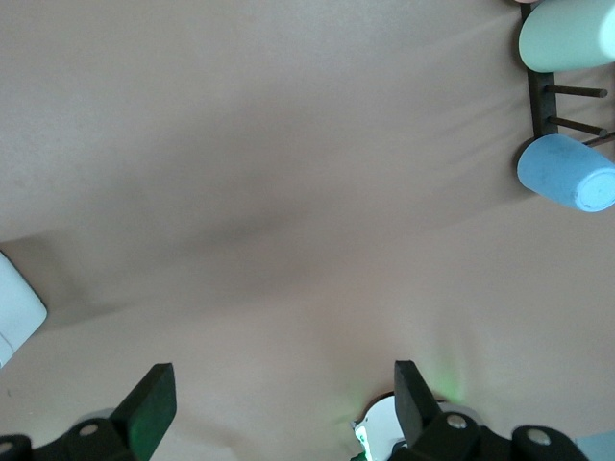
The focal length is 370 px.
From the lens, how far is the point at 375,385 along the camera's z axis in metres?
0.699

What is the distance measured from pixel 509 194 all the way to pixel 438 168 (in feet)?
0.386

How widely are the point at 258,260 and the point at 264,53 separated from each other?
11.49 inches

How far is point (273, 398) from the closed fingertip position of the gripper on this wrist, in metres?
0.605

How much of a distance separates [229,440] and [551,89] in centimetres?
82.2

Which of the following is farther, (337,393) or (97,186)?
(337,393)

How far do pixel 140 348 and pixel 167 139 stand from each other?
14.77 inches

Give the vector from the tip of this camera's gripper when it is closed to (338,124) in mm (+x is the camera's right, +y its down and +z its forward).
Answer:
(49, -201, 325)

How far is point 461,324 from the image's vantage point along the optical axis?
0.640m

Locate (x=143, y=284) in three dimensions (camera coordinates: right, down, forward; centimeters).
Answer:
(-26.5, 8.4, 58.9)

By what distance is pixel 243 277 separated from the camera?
58.8 cm

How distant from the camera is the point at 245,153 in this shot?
504 millimetres

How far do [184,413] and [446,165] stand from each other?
656 mm

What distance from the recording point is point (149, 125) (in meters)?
0.484

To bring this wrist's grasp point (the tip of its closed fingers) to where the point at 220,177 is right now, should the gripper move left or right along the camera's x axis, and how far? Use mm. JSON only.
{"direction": "left", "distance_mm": 113}

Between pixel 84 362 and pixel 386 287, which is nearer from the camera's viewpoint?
pixel 386 287

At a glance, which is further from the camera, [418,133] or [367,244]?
[367,244]

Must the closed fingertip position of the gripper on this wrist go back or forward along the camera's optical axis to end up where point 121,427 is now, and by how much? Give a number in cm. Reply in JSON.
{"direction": "back", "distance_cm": 5.2}

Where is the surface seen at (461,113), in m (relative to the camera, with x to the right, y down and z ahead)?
(0.199, -0.155, 0.486)

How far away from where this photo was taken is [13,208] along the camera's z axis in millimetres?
528

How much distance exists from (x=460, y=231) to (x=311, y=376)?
369 millimetres

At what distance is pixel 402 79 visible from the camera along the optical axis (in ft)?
1.530

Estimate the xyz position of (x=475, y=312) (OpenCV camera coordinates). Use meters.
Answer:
(0.281, 0.137, 0.629)

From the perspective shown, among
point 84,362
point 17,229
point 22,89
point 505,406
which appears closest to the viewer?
point 22,89

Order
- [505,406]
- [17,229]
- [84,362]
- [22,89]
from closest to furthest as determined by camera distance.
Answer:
[22,89], [17,229], [84,362], [505,406]

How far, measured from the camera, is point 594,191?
1.348 ft

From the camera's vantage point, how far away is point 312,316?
62.5 centimetres
